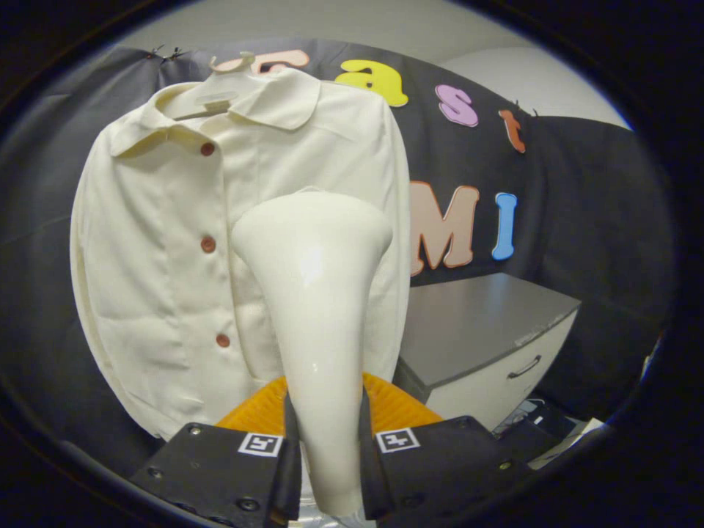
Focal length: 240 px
How far are the low cabinet at (486, 330) and the cream button-up shirt at (163, 250) from each other? No need to be exact.
~457 mm.
How far are pixel (338, 361) and pixel (322, 370) from each other? No need to be exact.
~9 mm.
How far are pixel (187, 229) and pixel (213, 402) from each other? No need to be exact.
~210 mm.
How far are pixel (509, 179) and pixel (435, 157) from each other? No need to be exact.
~404 mm.
